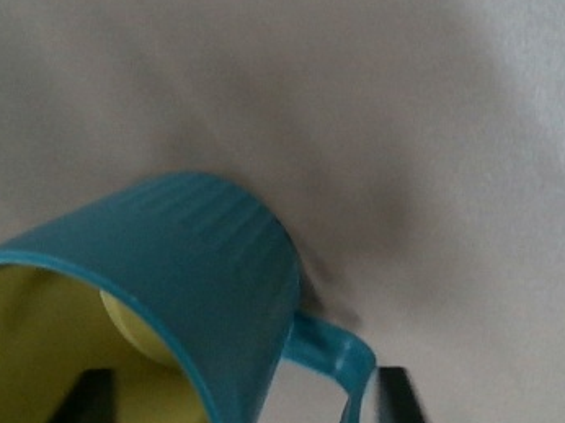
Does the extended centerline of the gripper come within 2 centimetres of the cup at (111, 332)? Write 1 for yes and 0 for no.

0

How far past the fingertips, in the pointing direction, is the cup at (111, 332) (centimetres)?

4.3 centimetres

